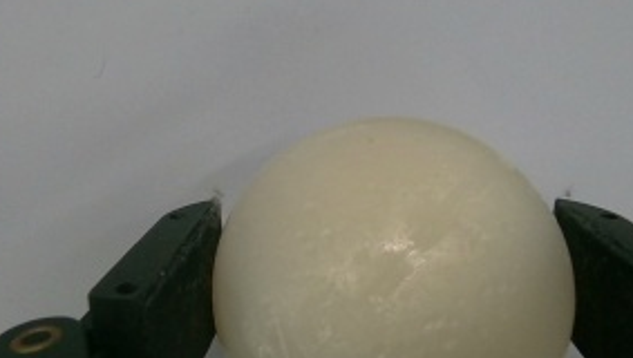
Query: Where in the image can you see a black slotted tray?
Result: Not in this picture.
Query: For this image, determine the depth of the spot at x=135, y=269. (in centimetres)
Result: 7.2
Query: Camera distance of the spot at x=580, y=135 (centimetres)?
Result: 13.2
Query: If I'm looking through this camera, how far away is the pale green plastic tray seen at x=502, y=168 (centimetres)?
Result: Not in view.
